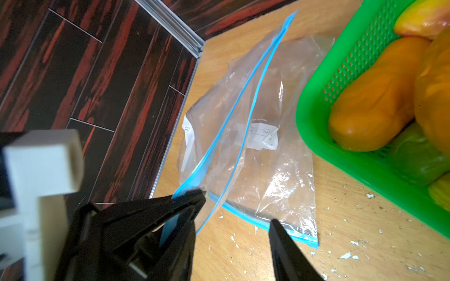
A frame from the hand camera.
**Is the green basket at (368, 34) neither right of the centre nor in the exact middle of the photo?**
no

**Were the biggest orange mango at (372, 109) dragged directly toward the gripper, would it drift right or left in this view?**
left

